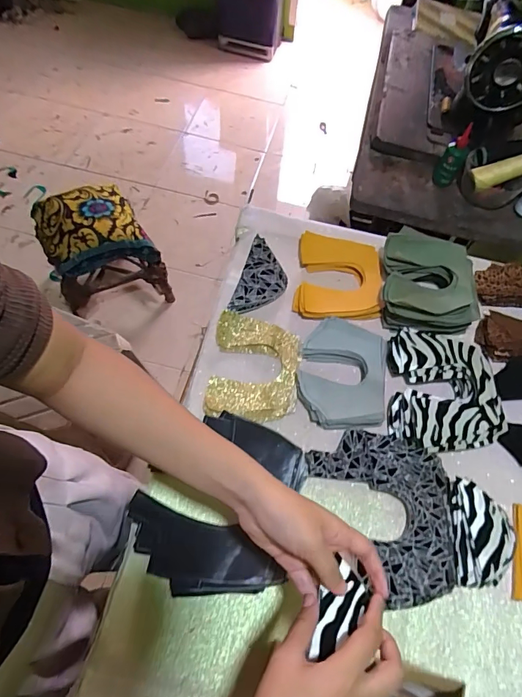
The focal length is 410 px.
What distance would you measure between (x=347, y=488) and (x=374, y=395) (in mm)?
129

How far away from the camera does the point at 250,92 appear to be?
209.5 cm

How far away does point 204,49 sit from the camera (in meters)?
2.265

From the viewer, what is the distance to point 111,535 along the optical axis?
59.1 centimetres

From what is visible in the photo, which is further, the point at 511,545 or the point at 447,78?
the point at 447,78

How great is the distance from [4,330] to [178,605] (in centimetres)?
35.0

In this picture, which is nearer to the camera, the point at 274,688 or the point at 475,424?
the point at 274,688

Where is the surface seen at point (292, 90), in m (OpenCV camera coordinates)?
(0.172, -1.335, 2.155)

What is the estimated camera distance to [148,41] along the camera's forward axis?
217.0 centimetres

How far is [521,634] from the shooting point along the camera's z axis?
0.451m

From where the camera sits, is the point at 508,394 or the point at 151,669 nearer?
the point at 151,669

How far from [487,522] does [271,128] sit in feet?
6.602

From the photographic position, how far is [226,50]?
86.82 inches

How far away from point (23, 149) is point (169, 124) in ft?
2.080

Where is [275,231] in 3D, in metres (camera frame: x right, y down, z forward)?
(0.029, -0.204, 0.725)

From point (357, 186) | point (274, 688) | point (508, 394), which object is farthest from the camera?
point (357, 186)

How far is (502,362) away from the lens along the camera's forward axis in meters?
0.619

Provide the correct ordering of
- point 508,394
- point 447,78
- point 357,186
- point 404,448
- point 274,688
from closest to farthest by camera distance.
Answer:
point 274,688 → point 404,448 → point 508,394 → point 357,186 → point 447,78

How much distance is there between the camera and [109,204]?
1.246 metres

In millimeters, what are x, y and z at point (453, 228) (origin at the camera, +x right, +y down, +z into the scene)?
(369, -228, 771)

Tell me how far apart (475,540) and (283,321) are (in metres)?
0.398

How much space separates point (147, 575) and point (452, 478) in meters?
0.387

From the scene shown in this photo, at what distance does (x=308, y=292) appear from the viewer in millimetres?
645
